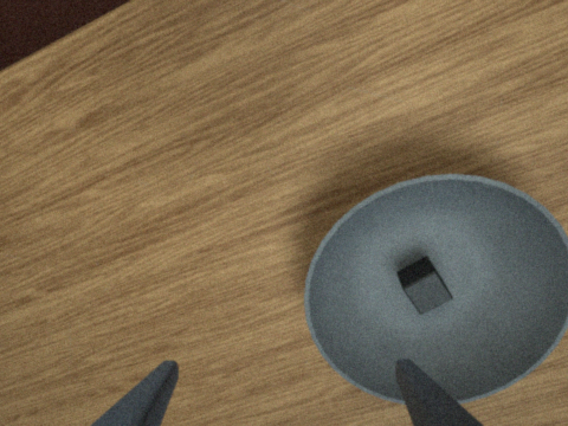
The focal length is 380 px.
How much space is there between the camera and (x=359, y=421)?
1.054 ft

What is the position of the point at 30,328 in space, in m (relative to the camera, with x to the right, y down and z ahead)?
(-0.210, 0.096, 0.324)

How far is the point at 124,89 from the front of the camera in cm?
24.9

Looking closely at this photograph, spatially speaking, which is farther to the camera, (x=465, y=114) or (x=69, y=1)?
(x=69, y=1)

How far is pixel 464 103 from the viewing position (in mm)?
228

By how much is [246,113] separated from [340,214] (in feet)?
0.304

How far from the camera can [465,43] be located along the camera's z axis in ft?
0.711

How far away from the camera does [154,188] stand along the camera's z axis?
270mm

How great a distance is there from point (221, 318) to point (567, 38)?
0.296 m

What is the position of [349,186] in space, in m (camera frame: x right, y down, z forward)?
(0.045, -0.018, 0.253)

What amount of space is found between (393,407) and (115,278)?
9.83 inches

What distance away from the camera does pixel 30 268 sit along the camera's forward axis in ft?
0.996

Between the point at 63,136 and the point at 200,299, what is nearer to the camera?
the point at 63,136

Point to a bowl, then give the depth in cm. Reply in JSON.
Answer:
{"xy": [482, 268], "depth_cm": 25.7}

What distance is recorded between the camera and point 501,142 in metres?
0.233

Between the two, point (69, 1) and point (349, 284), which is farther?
point (69, 1)

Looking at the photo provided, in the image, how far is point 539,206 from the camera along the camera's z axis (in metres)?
0.202

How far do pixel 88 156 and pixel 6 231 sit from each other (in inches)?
3.73

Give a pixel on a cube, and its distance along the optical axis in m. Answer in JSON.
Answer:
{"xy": [424, 285], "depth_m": 0.241}
